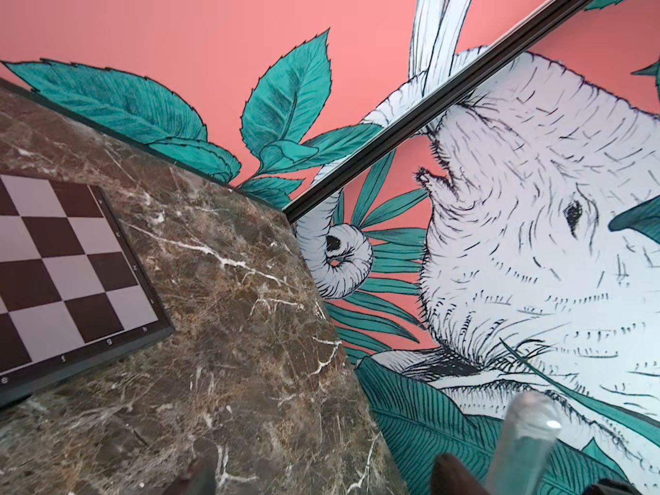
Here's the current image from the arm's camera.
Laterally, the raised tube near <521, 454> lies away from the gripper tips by 0.056 meters to the right.
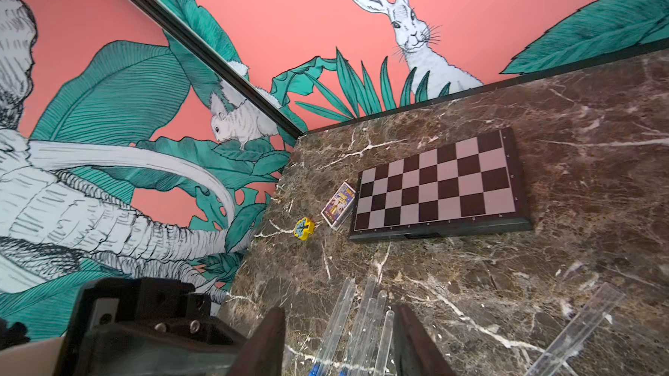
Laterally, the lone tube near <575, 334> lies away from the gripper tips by 0.243 meters to the right.
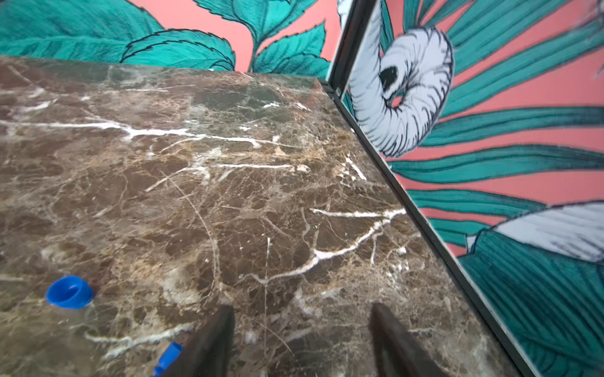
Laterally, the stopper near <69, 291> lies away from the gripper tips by 0.143 meters to the left.
